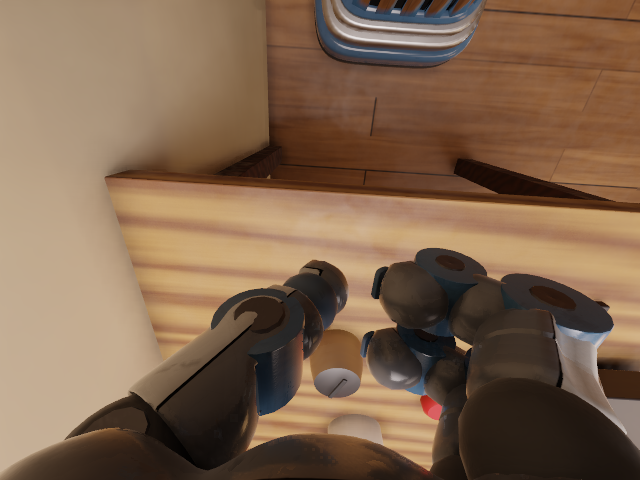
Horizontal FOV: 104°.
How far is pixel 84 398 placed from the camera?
0.241m

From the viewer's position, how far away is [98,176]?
0.789ft

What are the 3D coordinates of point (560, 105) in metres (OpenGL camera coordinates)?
(0.873, 0.488, -0.902)

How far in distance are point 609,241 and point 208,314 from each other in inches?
18.44

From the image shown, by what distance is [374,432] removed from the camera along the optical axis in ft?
1.312

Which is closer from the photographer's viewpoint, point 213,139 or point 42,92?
point 42,92

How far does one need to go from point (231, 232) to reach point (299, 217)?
7.7 centimetres

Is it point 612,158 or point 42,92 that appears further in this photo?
point 612,158

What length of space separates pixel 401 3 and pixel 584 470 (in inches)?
33.29

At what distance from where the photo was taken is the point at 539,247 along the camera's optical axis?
0.271 meters

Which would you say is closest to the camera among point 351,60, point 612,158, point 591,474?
point 591,474

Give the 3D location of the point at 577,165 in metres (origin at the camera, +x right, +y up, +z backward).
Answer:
(1.029, 0.298, -0.993)

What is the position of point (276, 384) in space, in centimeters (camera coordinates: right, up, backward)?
(-1.2, -4.0, -6.8)

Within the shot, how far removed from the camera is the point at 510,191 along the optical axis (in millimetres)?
703

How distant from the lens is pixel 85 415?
243mm

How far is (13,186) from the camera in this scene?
175 mm

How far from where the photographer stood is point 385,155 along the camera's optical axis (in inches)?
39.05

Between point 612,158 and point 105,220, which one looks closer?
point 105,220

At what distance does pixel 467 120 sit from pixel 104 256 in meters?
1.126

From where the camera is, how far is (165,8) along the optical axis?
1.053 ft

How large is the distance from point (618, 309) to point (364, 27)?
765 millimetres

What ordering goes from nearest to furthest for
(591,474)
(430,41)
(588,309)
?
(591,474) < (588,309) < (430,41)

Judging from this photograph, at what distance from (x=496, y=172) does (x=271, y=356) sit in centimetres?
92.5
